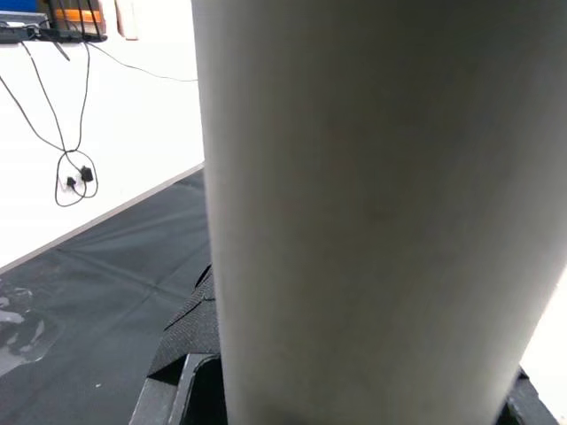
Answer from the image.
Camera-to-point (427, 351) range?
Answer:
0.051 m
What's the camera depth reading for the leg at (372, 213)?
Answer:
0.043 m
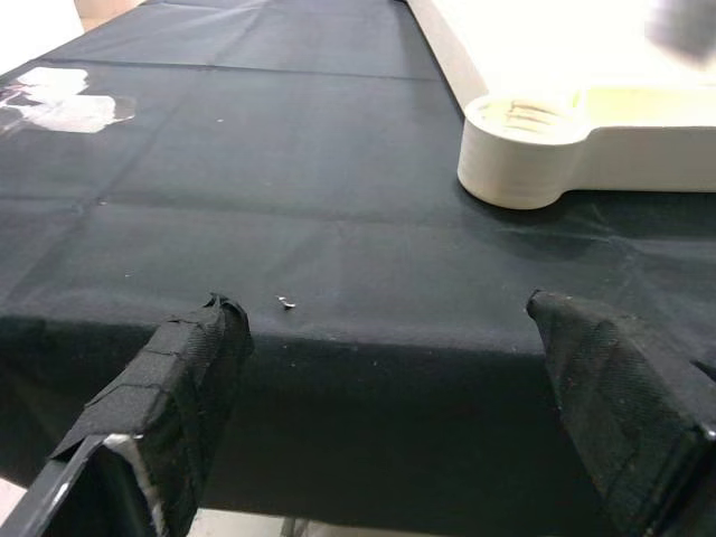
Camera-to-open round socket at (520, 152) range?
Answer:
0.206 m
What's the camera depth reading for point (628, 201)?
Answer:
0.232 m
